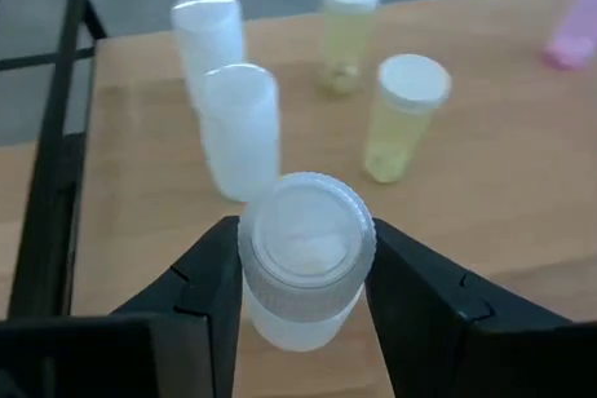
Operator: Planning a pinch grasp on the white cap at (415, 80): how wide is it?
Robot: 2.8 centimetres.
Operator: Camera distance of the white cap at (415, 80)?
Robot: 16.4 centimetres.
